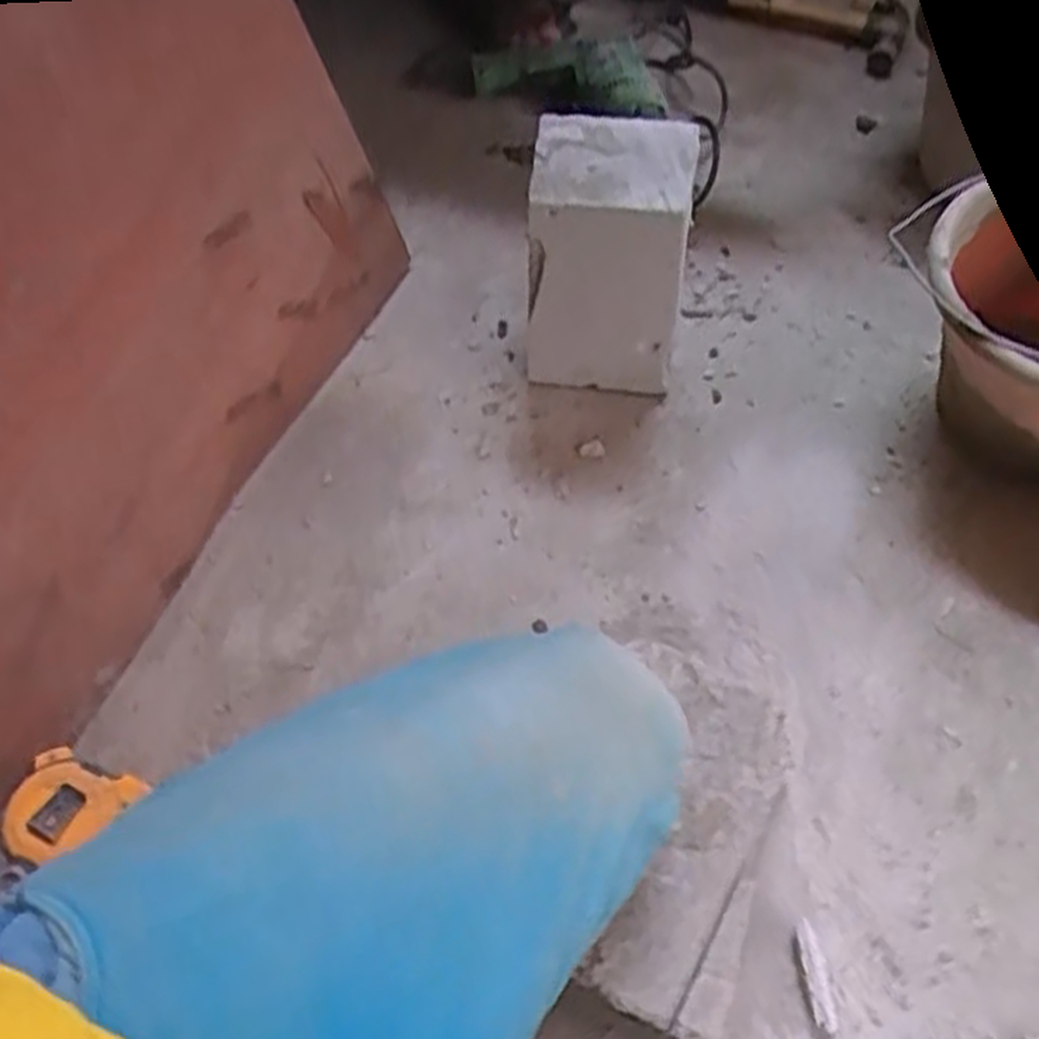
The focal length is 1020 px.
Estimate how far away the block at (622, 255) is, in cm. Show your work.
Endpoints: (621, 117), (587, 387)
True span: about 22.7 cm
Span in pixels = sqrt((621 - 587)^2 + (387 - 117)^2) = 272 px
Depth = focal length * true span / span in pixels = 1020 * 22.7 / 272 = 85.1 cm
